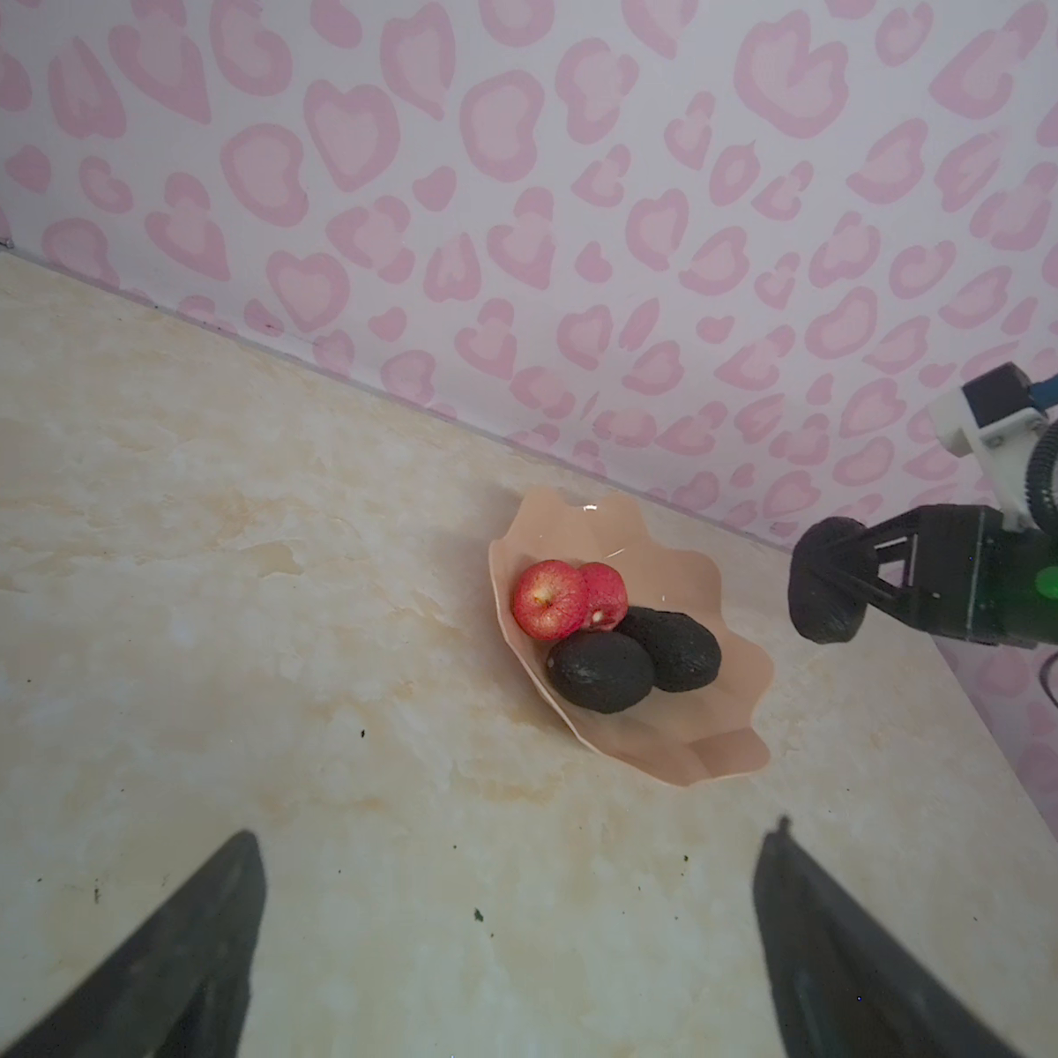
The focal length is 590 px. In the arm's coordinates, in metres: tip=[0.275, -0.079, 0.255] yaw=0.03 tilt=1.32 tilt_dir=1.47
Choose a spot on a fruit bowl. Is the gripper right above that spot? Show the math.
Fruit bowl: pixel (688, 736)
Where the gripper would land: below the image
Error right in the image: about 0.266 m
Error up in the image: about 0.194 m
Image right, in the arm's axes = (cos(yaw), sin(yaw)) = (cos(0.03), sin(0.03)) = (1.000, 0.030)
Image up, in the arm's axes = (-sin(yaw), cos(yaw)) = (-0.030, 1.000)
Move = error right * image right + error up * image up = 0.266 * (1.000, 0.030) + 0.194 * (-0.030, 1.000) = (0.260, 0.202) m
Goal = tip + move = (0.275, -0.079) + (0.260, 0.202) = (0.535, 0.123) m
Distance to move = sqrt(0.260^2 + 0.202^2) = 0.329 m
Lined up (within 0.02 m)? 0.329 >= 0.02, so no
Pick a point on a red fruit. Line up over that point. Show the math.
Red fruit: pixel (553, 611)
Where the gripper would land: below the image
Error right in the image: about 0.134 m
Error up in the image: about 0.238 m
Image right, in the arm's axes = (cos(yaw), sin(yaw)) = (cos(0.03), sin(0.03)) = (1.000, 0.030)
Image up, in the arm's axes = (-sin(yaw), cos(yaw)) = (-0.030, 1.000)
Move = error right * image right + error up * image up = 0.134 * (1.000, 0.030) + 0.238 * (-0.030, 1.000) = (0.127, 0.242) m
Goal = tip + move = (0.275, -0.079) + (0.127, 0.242) = (0.402, 0.163) m
Distance to move = sqrt(0.127^2 + 0.242^2) = 0.273 m
Lined up before the move (within 0.02 m)? 0.273 >= 0.02, so no
